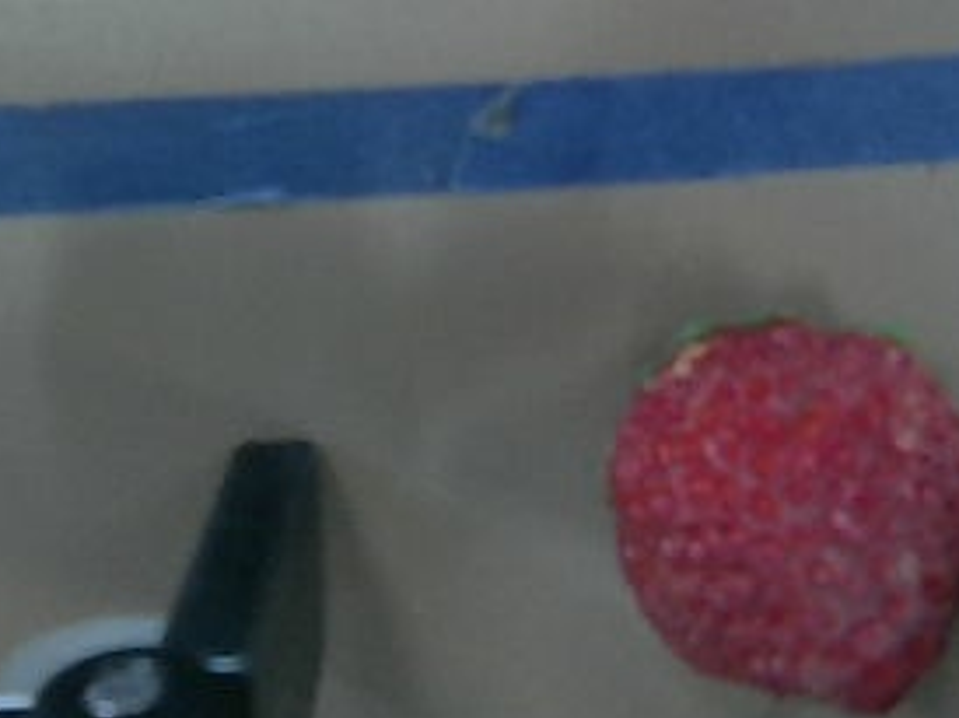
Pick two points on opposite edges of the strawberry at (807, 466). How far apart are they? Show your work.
Real size ≈ 2.8 cm
Edges: (758, 685), (838, 333)
Size in the image = √((838 - 758)² + (685 - 333)²) = 361 px
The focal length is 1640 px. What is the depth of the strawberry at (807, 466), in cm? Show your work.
Depth = focal length × real size / size in the image = 1640 × 2.8 / 361 = 12.7 cm
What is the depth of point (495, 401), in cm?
14.5
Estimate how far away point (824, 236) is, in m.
0.14
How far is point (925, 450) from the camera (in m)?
0.13
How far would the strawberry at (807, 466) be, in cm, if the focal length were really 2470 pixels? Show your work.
Depth = focal length × real size / size in the image = 2470 × 2.8 / 361 = 19.2 cm
